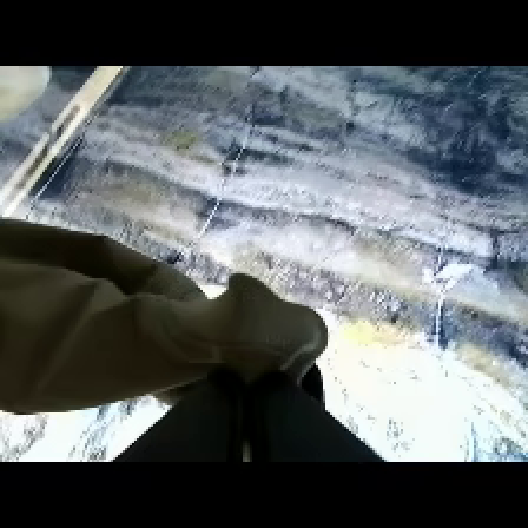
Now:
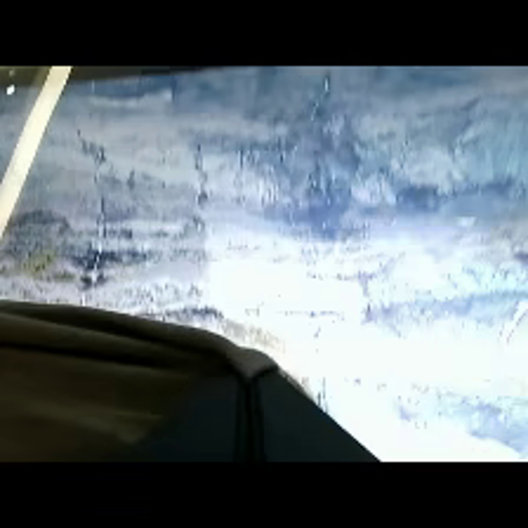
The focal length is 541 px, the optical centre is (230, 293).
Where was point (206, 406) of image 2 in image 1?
on the gripper
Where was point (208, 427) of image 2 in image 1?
on the gripper
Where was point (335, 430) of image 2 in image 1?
on the gripper
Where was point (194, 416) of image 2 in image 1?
on the gripper
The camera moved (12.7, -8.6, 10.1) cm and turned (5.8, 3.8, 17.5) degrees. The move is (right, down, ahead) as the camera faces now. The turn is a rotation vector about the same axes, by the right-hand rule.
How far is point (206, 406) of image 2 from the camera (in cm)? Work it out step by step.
In image 1: it moves with the camera, so can't triangulate
Depth by eye ~ 12.6 cm
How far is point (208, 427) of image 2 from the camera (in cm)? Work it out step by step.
In image 1: it moves with the camera, so can't triangulate
Depth by eye ~ 11.5 cm
